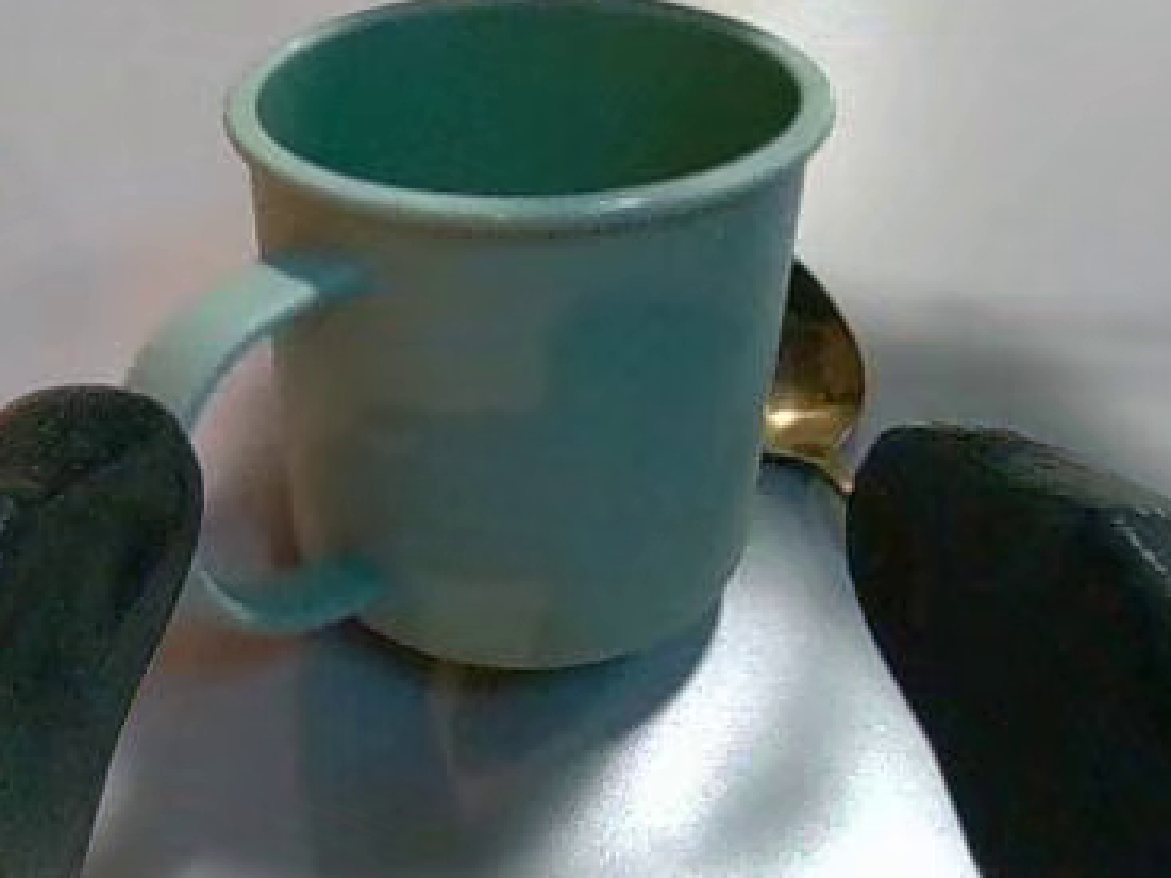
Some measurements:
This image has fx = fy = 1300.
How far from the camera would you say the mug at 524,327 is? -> 16.2 centimeters
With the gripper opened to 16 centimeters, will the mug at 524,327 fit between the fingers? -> yes
